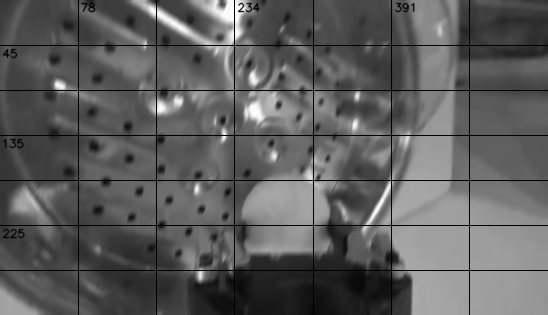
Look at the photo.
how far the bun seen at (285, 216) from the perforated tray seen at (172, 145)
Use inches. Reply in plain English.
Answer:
Roughly 4.2 in.
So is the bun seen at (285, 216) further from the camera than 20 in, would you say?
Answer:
no
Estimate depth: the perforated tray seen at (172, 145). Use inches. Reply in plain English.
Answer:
The perforated tray seen at (172, 145) sits about 9.0 in away.
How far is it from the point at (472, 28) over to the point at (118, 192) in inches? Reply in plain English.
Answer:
Estimated: 60.8 in.
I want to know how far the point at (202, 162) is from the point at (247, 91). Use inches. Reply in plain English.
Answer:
Estimated: 2.9 in.
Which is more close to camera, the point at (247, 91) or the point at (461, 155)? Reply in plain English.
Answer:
The point at (247, 91) is nearer.
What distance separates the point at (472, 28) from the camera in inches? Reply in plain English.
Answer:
The depth is 48.7 in.
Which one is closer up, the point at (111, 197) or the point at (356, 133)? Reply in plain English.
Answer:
The point at (111, 197), by the look of it.
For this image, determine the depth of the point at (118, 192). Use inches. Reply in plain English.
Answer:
The camera is 8.7 in from the point at (118, 192).
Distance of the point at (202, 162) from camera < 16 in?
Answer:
yes
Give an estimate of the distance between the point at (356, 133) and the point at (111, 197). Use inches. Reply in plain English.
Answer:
~9.0 in
